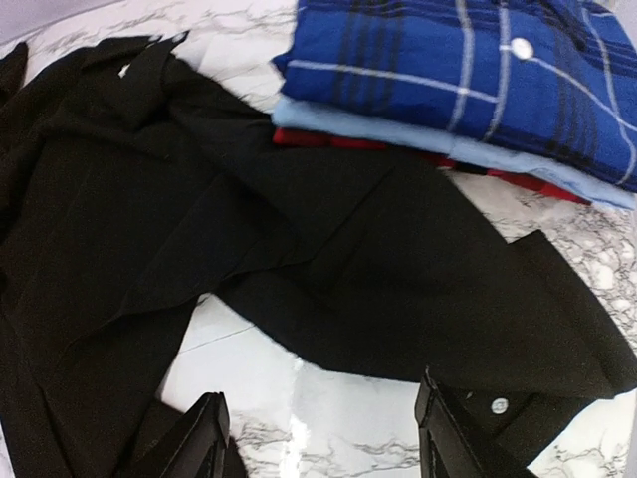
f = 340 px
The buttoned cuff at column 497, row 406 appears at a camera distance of 199 mm.
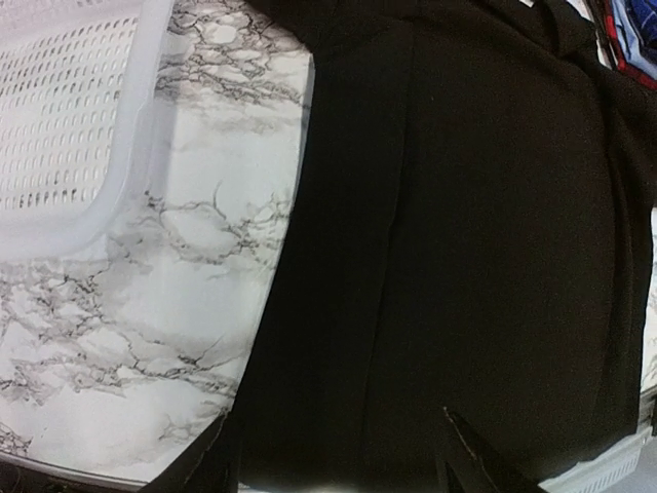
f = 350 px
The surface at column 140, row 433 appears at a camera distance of 208 mm.
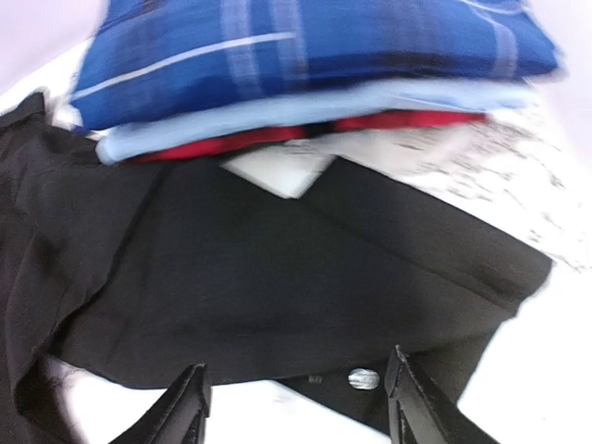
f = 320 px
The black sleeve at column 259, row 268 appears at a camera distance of 184 mm.
